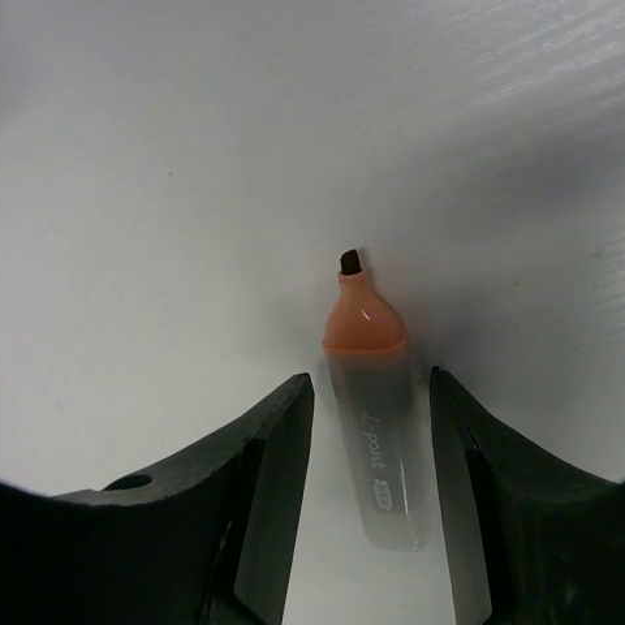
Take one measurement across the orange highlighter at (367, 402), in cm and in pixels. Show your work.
Physical size ≈ 2.4 cm
Edge pixels: (338, 409), (413, 393)
Size in pixels = √((413 - 338)² + (409 - 393)²) = 77 px
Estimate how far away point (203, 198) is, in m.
0.142
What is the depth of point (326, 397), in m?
0.163
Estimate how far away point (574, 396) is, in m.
0.141
